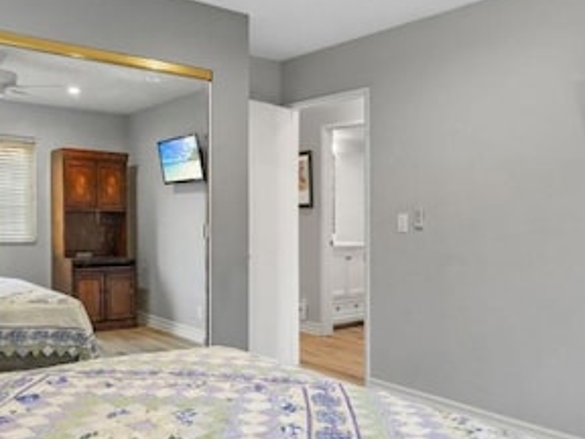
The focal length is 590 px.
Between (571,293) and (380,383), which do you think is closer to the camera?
(571,293)

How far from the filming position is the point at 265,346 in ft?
14.7

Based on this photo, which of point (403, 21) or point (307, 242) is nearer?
point (403, 21)

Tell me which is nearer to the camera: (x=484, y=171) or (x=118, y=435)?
(x=118, y=435)

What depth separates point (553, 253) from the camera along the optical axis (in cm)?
352

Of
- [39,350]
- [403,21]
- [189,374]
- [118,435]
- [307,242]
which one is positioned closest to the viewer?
[118,435]

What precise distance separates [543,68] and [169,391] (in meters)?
2.82

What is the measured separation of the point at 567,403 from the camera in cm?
346

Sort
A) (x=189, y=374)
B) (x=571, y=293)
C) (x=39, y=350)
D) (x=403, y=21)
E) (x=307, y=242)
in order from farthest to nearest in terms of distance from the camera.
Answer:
(x=307, y=242) > (x=403, y=21) > (x=571, y=293) > (x=39, y=350) > (x=189, y=374)

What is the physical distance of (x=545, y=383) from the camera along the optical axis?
11.6 feet

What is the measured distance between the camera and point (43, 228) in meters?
2.92

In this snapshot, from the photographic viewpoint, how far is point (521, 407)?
3.64 metres

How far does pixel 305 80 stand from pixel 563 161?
6.98 feet

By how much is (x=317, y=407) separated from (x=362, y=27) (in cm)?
314

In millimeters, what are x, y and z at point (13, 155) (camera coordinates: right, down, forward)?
(-1420, -325, 2825)

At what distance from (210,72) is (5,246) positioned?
1.61 metres

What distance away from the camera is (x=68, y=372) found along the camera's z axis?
2044 millimetres

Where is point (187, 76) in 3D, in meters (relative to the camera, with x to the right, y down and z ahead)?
(-0.64, -0.86, 3.49)

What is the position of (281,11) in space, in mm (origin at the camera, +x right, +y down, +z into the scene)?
(-93, -1336, 3800)

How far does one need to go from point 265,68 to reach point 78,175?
7.77 feet

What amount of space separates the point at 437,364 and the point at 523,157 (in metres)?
1.42

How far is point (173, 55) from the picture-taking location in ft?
11.2

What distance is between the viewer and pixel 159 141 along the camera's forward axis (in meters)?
3.42
